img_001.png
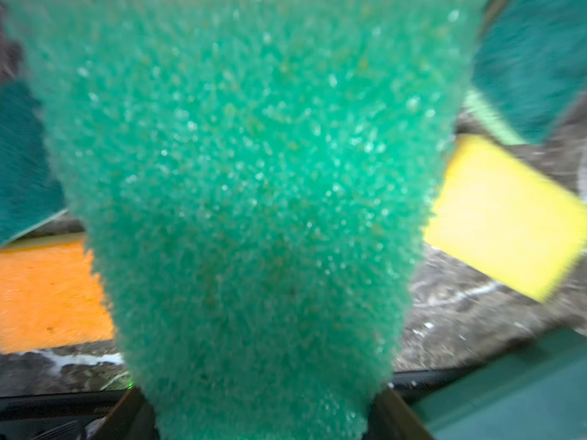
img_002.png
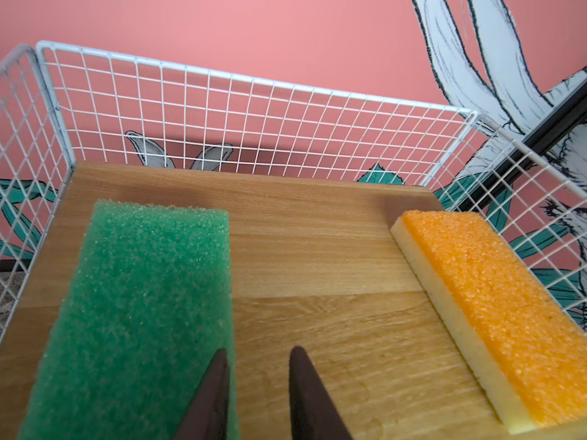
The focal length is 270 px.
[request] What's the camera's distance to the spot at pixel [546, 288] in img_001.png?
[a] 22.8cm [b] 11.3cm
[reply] a
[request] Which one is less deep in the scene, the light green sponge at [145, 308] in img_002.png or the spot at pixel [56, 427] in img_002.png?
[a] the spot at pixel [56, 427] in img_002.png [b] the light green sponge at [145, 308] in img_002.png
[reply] a
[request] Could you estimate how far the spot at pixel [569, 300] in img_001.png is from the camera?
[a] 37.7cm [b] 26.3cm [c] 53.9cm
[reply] b
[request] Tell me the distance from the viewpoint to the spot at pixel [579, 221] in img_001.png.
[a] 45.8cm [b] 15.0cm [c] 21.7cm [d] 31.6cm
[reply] c
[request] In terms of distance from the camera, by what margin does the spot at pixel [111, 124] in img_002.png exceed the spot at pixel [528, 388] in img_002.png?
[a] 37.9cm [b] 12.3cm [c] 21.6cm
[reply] c
